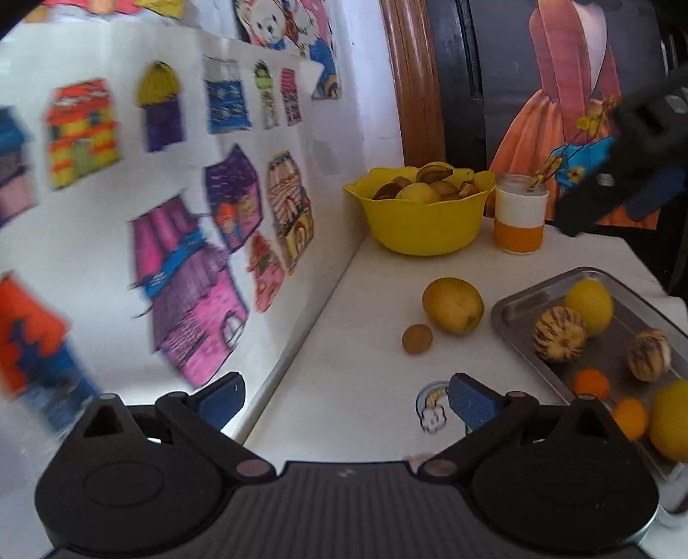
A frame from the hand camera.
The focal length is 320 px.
<question>From where the camera stands, is the yellow bowl or the large yellow-brown fruit near (x=453, y=305) closer? Use a full sentence.</question>
<answer>Between the yellow bowl and the large yellow-brown fruit near (x=453, y=305), the one more in the foreground is the large yellow-brown fruit.</answer>
<question>How wide do my fingers need to spread to hold the small brown fruit near (x=416, y=339)? Tell me briefly.</question>
<answer>The small brown fruit near (x=416, y=339) is roughly 2.9 centimeters across.</answer>
<question>Which is nearer to us in this shot, the metal tray or the sticker? Use a full sentence.</question>
<answer>In the comparison between the metal tray and the sticker, the closer to the camera is the sticker.</answer>
<question>From this vantage point, how far off is the small brown fruit near (x=416, y=339)? Use a full sentence.</question>
<answer>From the lens, the small brown fruit near (x=416, y=339) is about 27.6 centimeters away.</answer>
